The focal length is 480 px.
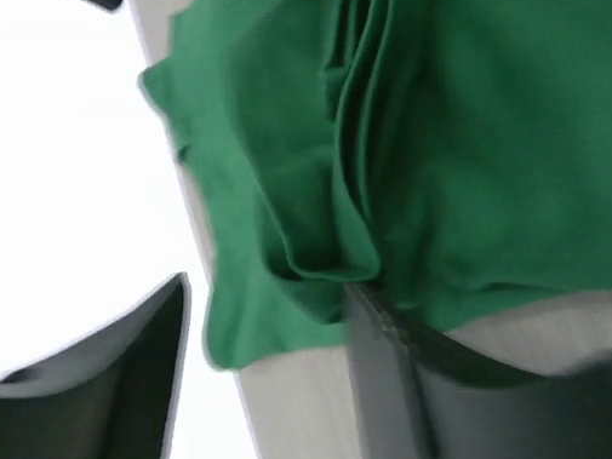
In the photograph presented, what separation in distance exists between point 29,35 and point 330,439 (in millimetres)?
465

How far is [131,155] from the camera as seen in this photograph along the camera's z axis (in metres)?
0.468

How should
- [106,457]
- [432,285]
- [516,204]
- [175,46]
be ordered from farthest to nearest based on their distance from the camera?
[175,46] → [432,285] → [516,204] → [106,457]

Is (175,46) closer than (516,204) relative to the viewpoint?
No

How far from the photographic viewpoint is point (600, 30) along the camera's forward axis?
0.372 feet

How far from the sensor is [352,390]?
10.71 inches

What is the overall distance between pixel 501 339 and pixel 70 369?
0.481 ft

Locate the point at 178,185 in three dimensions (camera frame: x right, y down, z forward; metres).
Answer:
(-0.130, -0.045, 0.481)

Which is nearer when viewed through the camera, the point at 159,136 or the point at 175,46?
the point at 175,46

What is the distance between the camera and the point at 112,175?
454 mm

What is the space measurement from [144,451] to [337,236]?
0.091 metres

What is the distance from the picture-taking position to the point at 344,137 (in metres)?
0.154

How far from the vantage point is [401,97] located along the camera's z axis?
0.152 metres

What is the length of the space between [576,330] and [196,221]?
0.369 meters

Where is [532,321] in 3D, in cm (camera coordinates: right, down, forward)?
(7.5, 3.0, 16.0)

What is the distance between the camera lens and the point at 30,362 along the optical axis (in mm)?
381

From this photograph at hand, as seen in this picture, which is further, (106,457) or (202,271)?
(202,271)

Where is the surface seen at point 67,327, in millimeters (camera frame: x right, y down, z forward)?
(-206, 85, 400)

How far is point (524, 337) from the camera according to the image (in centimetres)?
16.5

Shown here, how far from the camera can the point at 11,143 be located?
42.2cm

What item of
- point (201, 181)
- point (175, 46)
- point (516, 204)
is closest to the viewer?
point (516, 204)

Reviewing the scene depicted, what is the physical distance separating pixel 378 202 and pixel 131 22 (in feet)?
1.536

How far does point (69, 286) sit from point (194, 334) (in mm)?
120
